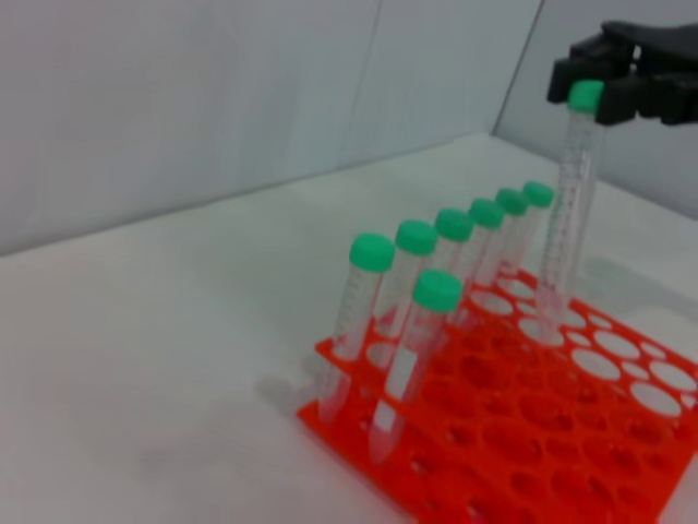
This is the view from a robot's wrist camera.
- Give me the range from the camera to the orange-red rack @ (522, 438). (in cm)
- Looks like 31.9cm.
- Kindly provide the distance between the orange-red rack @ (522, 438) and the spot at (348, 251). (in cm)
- Best guess: 26.6cm.
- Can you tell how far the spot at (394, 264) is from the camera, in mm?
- 344mm, roughly.
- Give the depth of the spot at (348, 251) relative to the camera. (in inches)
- Around 21.8in.
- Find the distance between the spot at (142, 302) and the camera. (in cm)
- Roughly 42.4cm.
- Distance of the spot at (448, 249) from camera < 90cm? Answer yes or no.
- Yes.
